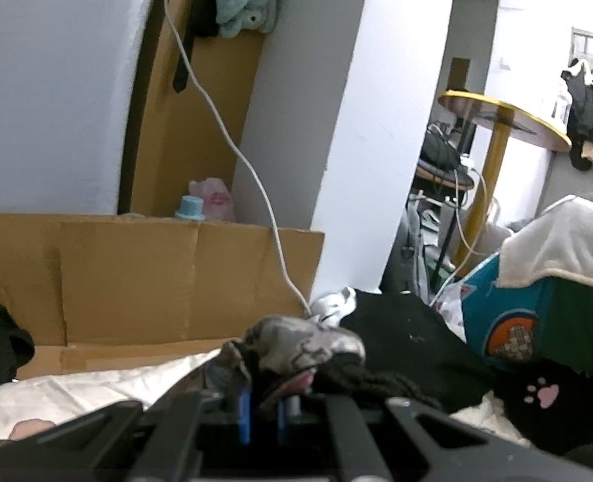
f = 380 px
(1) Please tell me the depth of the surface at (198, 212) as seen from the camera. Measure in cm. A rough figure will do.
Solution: Looks like 60 centimetres.
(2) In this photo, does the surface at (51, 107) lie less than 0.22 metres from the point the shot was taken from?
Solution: No
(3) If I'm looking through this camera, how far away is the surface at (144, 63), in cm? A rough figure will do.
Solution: 69 centimetres from the camera.
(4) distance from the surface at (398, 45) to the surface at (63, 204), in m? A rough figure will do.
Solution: Close to 0.62 metres.
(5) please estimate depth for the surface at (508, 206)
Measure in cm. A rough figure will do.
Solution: 243 centimetres from the camera.
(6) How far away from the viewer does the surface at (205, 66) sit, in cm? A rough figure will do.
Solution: Estimated at 75 centimetres.
